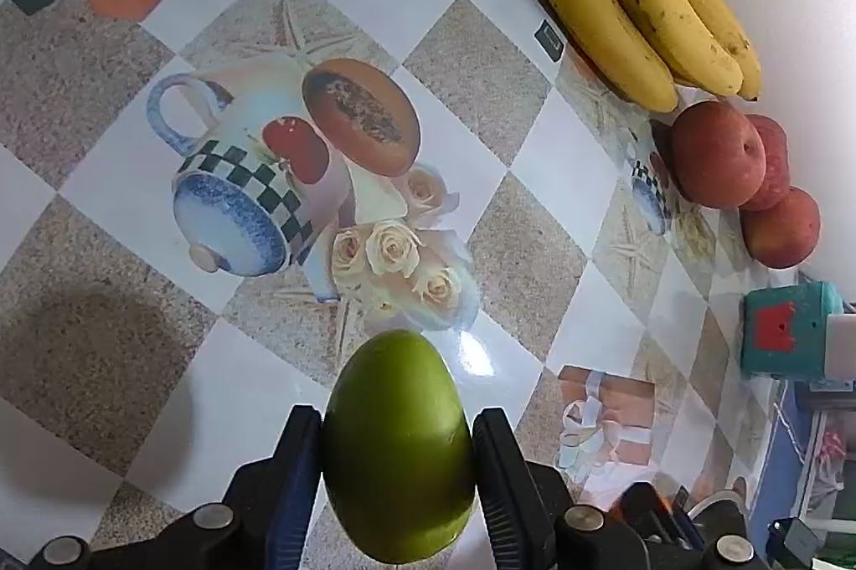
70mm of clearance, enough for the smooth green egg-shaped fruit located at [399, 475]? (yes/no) yes
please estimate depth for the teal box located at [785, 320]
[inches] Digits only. 12.8
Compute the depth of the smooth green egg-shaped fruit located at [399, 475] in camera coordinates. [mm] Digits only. 99
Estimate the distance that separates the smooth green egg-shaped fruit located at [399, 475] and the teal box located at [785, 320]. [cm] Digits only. 38.7
